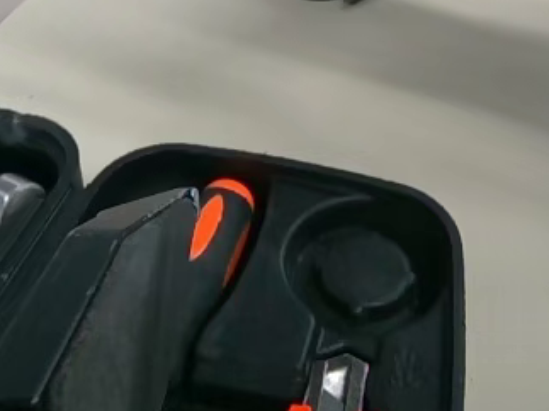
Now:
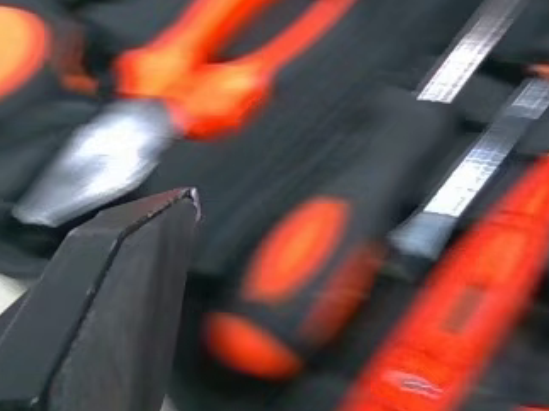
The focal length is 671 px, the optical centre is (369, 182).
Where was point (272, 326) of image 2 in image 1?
out of view
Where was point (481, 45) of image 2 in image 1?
hidden
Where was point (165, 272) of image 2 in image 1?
on the gripper
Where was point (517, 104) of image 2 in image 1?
out of view
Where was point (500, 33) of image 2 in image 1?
hidden
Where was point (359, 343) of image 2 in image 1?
out of view
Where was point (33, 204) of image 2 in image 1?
out of view
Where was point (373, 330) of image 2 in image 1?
out of view
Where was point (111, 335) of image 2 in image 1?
on the gripper
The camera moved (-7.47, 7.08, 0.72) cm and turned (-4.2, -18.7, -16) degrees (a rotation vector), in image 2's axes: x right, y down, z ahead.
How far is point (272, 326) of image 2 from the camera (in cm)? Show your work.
In image 1: out of view, so can't triangulate
Estimated depth ≈ 15.9 cm
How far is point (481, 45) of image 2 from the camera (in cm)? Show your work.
In image 1: hidden, so can't triangulate
Estimated depth ≈ 22.6 cm
